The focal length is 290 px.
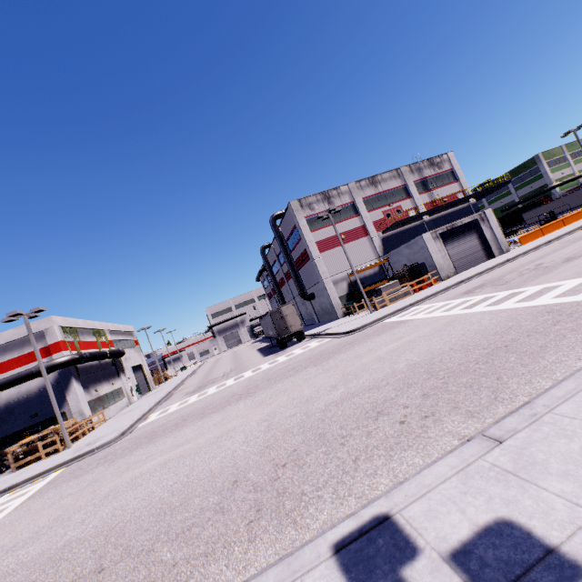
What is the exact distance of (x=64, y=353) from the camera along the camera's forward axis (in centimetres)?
2642

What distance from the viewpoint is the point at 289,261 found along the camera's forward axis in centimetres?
3866

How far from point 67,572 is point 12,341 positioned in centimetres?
2896

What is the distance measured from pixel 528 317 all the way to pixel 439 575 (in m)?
9.00

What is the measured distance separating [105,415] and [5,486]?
1471cm

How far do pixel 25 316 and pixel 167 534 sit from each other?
22276 mm

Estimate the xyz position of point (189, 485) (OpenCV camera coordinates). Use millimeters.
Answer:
(-2502, 4790, 7180)

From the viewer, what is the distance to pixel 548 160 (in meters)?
67.8

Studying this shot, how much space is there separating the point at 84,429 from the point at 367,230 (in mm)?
34137

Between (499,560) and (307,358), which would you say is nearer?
(499,560)

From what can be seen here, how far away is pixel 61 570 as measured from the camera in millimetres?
5746

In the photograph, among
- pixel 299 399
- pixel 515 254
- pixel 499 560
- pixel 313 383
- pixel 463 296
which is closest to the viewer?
pixel 499 560

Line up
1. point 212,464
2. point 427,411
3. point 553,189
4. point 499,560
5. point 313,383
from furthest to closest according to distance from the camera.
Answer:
point 553,189 → point 313,383 → point 212,464 → point 427,411 → point 499,560

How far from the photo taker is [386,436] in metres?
5.69

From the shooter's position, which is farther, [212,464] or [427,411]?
[212,464]

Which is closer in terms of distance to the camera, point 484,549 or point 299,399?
point 484,549

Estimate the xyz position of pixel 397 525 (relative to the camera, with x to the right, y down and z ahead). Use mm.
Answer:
(1211, 2655, 3299)

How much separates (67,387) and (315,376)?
2532cm

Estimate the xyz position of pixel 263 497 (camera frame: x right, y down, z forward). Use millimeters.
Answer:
(-512, 3821, 5375)

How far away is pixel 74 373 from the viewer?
26688 millimetres

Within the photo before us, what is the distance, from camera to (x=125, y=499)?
7.91 meters

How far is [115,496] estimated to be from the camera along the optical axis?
8398 mm

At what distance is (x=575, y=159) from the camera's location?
6950 cm
